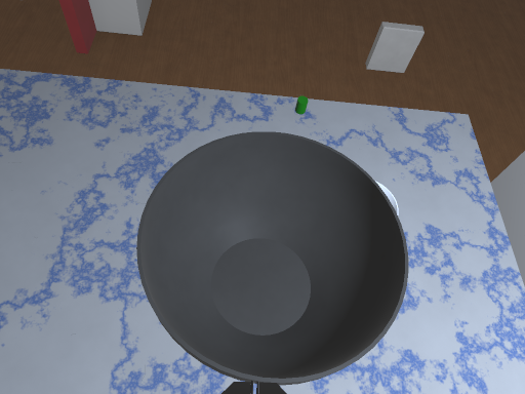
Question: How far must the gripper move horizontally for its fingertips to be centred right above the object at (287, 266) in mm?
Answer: Approx. 153 millimeters.

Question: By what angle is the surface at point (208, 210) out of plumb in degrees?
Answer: Approx. 32 degrees.

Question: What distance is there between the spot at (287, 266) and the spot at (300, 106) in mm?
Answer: Approx. 259 millimeters.

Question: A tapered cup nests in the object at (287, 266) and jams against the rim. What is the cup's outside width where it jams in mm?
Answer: Approx. 243 millimeters.

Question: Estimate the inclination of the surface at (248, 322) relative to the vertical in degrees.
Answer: Approx. 90 degrees.

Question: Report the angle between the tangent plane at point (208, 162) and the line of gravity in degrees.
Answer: Approx. 7 degrees.

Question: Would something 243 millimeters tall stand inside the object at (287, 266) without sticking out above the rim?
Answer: No.

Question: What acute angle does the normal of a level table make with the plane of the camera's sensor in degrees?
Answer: Approx. 58 degrees.

